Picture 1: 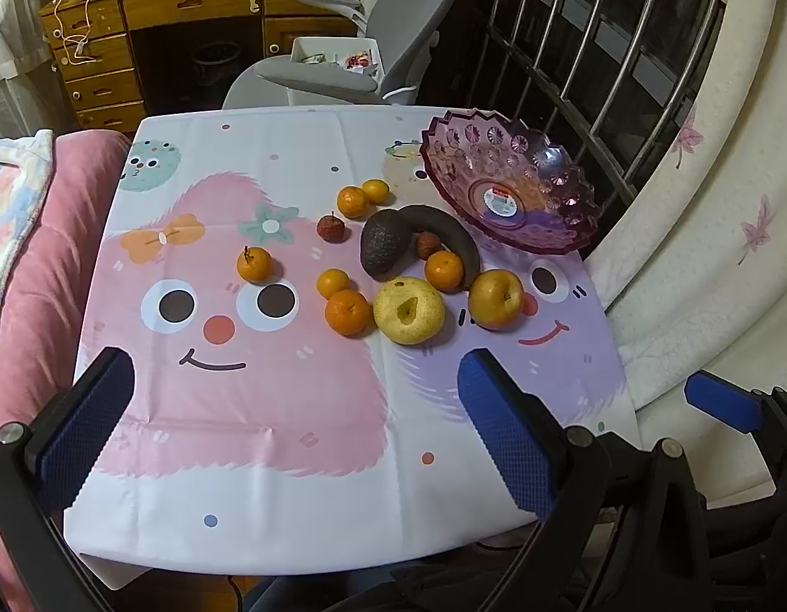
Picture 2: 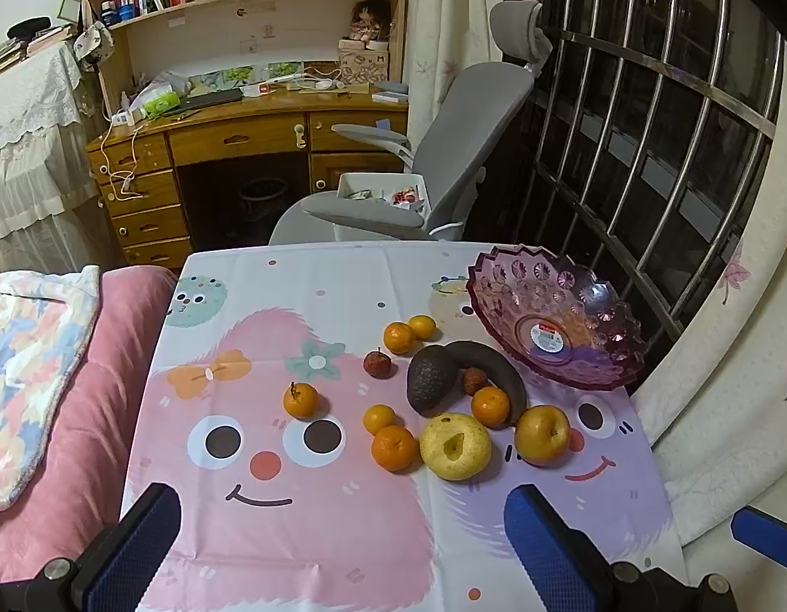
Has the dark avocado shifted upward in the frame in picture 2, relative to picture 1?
No
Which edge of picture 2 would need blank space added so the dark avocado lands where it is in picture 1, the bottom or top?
Bottom
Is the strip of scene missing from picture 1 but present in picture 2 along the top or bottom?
Top
